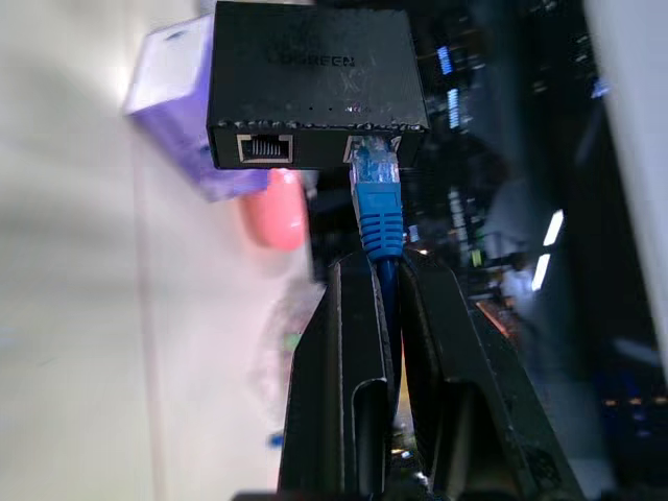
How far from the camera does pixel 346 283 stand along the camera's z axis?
78 mm

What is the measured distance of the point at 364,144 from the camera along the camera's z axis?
4.23 inches

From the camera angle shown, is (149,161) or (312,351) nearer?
(312,351)

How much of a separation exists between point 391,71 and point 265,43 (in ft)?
0.117

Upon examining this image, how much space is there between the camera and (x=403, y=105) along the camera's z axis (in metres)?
0.110

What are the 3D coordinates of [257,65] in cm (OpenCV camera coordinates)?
(-1.9, -4.9, 10.9)

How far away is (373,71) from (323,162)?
0.094ft

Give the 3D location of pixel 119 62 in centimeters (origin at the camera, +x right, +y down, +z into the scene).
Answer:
(-16.6, -15.0, 32.4)

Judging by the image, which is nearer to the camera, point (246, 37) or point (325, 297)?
point (325, 297)

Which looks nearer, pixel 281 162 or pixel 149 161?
pixel 281 162

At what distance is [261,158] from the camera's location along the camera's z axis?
0.111 m

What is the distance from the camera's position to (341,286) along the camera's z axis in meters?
0.077

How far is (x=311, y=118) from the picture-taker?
0.339ft

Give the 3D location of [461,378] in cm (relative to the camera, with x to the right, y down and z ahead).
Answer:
(1.9, 1.8, 5.9)

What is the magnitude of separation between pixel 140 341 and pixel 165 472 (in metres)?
0.097

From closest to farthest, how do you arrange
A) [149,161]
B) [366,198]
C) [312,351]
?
[312,351]
[366,198]
[149,161]

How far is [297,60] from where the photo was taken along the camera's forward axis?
111mm

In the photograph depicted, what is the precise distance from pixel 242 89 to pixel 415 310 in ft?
0.237

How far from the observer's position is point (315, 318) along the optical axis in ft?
0.242

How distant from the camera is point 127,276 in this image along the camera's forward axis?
0.970ft

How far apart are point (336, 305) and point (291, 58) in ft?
0.243

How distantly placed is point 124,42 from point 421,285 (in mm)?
368

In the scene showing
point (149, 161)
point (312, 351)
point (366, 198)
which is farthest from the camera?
point (149, 161)
